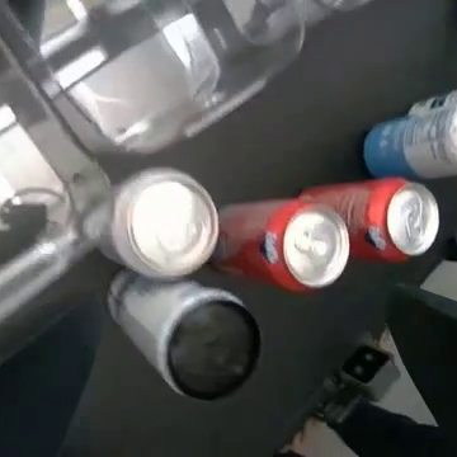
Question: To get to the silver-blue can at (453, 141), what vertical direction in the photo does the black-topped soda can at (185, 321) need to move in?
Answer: up

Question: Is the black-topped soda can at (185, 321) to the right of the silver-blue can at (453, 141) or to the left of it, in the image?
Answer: left

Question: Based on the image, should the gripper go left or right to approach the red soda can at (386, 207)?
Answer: right

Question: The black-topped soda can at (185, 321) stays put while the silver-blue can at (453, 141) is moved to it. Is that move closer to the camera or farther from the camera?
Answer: closer

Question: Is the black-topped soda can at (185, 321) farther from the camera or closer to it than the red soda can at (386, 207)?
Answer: closer

